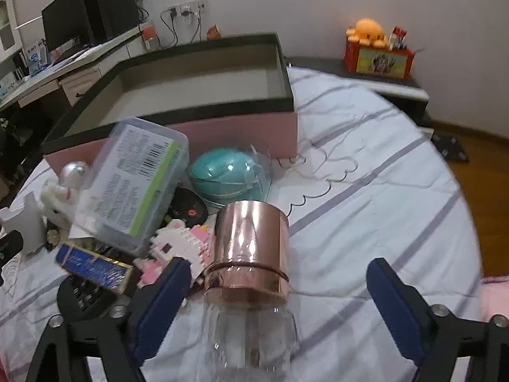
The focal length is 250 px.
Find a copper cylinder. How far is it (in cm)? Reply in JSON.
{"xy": [247, 270], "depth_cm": 11.4}
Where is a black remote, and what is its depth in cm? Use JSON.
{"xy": [83, 299], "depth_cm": 12.3}
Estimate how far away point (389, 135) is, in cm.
23.4
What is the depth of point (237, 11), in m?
1.024
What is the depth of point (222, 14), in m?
1.038
